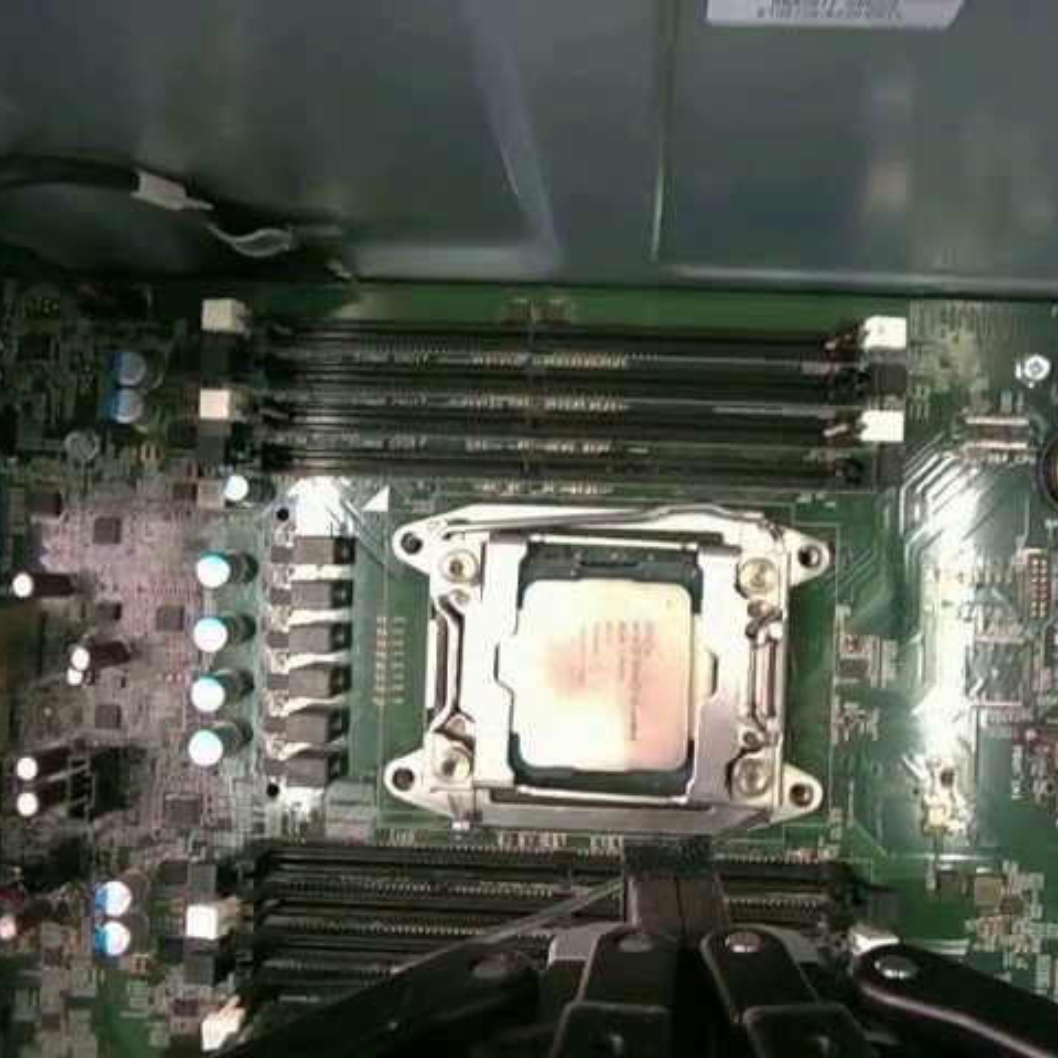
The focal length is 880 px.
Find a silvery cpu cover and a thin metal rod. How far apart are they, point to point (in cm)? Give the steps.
Silvery cpu cover: pixel (494, 594), depth ≈ 20.1 cm
Thin metal rod: pixel (547, 915), depth ≈ 20.0 cm
Offset across the image ≈ 7.5 cm
Depth offset = 20.1 − 20.0 = 0.1 cm
Distance = √(offset across the image² + depth offset²) = √(7.5² + 0.1²) = 7.5 cm
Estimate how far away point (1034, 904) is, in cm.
20.5
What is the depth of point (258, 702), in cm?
20.8
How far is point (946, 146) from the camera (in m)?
0.138
